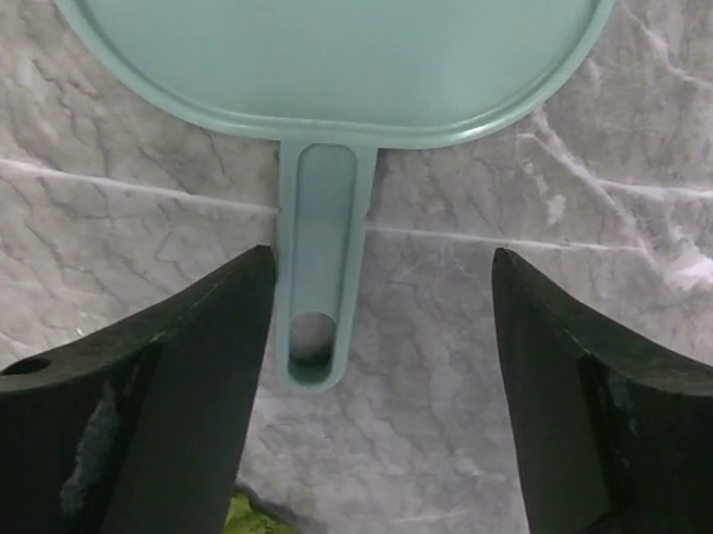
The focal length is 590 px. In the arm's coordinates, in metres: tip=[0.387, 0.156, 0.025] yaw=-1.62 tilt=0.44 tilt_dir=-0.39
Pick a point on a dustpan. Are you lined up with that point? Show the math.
Dustpan: at (324, 23)
Where the gripper would land: (374, 240)
Offset right in the picture ≈ -0.010 m
Offset up in the picture ≈ 0.060 m
Picture right, in the arm's axes = (cos(yaw), sin(yaw)) = (cos(-1.62), sin(-1.62)) = (-0.049, -0.999)
Picture up, in the arm's axes = (-sin(yaw), cos(yaw)) = (0.999, -0.049)
Move = offset right × picture right + offset up × picture up = -0.010 × (-0.049, -0.999) + 0.060 × (0.999, -0.049) = (0.060, 0.007) m
Goal = tip + move = (0.387, 0.156) + (0.060, 0.007) = (0.447, 0.163) m
Distance to move = √(0.060² + 0.007²) = 0.060 m
Lined up (within 0.02 m)? 0.060 ≥ 0.02, so no
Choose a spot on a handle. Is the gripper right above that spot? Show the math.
Handle: at (324, 179)
Where the gripper would land: (374, 240)
Offset right in the picture ≈ -0.012 m
Offset up in the picture ≈ 0.020 m
Picture right, in the arm's axes = (cos(yaw), sin(yaw)) = (cos(-1.62), sin(-1.62)) = (-0.049, -0.999)
Picture up, in the arm's axes = (-sin(yaw), cos(yaw)) = (0.999, -0.049)
Move = offset right × picture right + offset up × picture up = -0.012 × (-0.049, -0.999) + 0.020 × (0.999, -0.049) = (0.021, 0.011) m
Goal = tip + move = (0.387, 0.156) + (0.021, 0.011) = (0.408, 0.167) m
Distance to move = √(0.021² + 0.011²) = 0.024 m
Lined up (within 0.02 m)? 0.024 ≥ 0.02, so no
